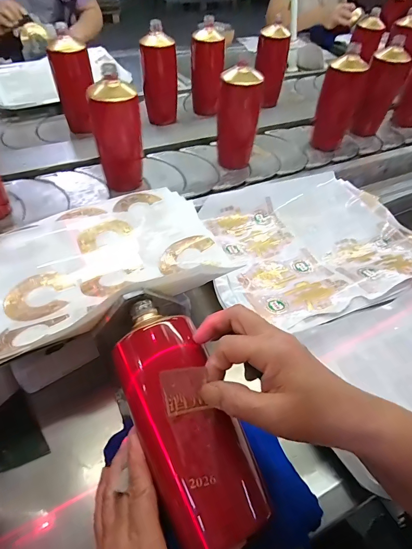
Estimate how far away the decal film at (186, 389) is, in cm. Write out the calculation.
Endpoints: (180, 368), (188, 413)
Physical size: about 3.5 cm
Apparent size = sqrt((188 - 180)^2 + (413 - 368)^2) = 46 px
Focal length: about 330 px
Depth = focal length * physical size / apparent size = 330 * 3.5 / 46 = 25.1 cm
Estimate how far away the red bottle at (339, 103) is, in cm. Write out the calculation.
Endpoints: (358, 43), (322, 151)
Physical size: about 25.8 cm
Apparent size = sqrt((358 - 322)^2 + (151 - 43)^2) = 114 px
Depth = focal length * physical size / apparent size = 330 * 25.8 / 114 = 74.7 cm
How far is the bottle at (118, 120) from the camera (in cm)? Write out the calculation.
Endpoints: (107, 62), (127, 192)
Physical size: about 23.4 cm
Apparent size = sqrt((127 - 107)^2 + (192 - 62)^2) = 132 px
Depth = focal length * physical size / apparent size = 330 * 23.4 / 132 = 58.5 cm
